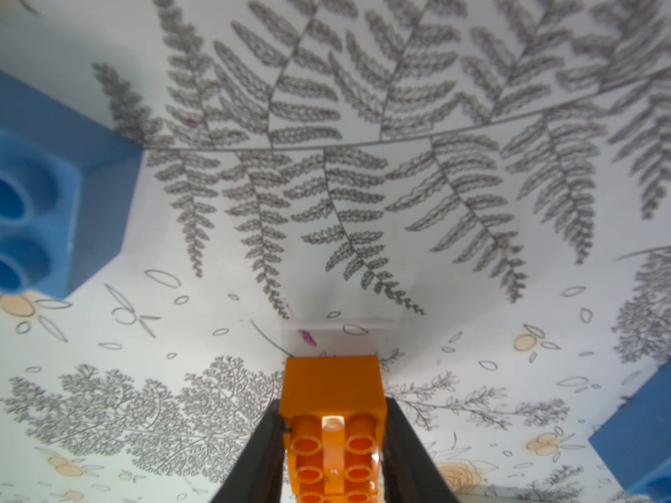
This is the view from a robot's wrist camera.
Depth to pixel [582, 265], please. I need it in centimetres. Round it.
Roughly 8 cm.
Depth to pixel [473, 371], please. I need it in centimetres. Round it.
Roughly 10 cm.
Depth to pixel [397, 355], please. I need it in centimetres. Round it.
Roughly 10 cm.
Depth to pixel [492, 117], please. I need it in centimetres. Round it.
Roughly 6 cm.
Depth to pixel [630, 451], please. I need it in centimetres. Round it.
Roughly 11 cm.
